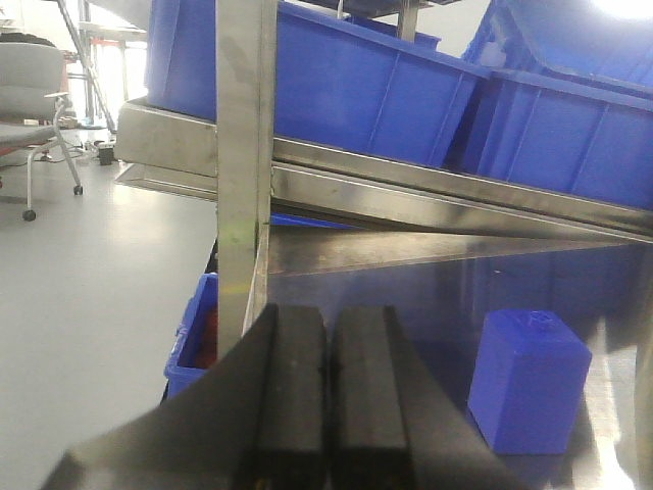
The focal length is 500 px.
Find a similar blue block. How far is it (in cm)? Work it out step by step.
Position in the image: (532, 361)
Endpoints: (513, 453), (544, 312)
Apparent span = √((544 - 513)² + (453 - 312)²) = 144 px
Real span ≈ 8.4 cm
Distance = focal length × real span / apparent span = 500 × 8.4 / 144 = 29.2 cm
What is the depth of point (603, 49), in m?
0.932
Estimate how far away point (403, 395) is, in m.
0.082
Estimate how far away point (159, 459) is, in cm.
6.1
